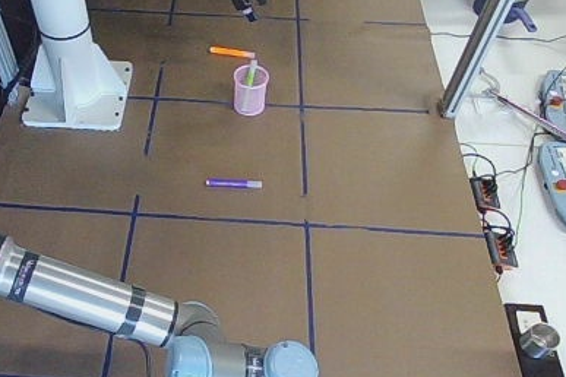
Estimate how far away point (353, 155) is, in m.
1.367
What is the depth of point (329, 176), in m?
1.327
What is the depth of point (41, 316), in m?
1.104
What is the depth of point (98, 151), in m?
1.373
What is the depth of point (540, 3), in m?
1.937
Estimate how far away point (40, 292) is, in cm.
76.0
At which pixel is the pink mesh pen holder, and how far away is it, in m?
(249, 88), 1.455 m
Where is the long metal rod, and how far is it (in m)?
(512, 105), 1.589 m
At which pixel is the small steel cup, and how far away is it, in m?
(537, 342), 1.078 m
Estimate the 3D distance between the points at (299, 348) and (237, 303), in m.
0.410
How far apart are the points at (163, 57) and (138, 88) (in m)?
0.151
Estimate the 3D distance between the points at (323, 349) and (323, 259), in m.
0.215
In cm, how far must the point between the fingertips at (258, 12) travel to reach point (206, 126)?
30.9
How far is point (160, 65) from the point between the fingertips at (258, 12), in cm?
34.5
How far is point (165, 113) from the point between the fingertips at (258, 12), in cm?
34.6
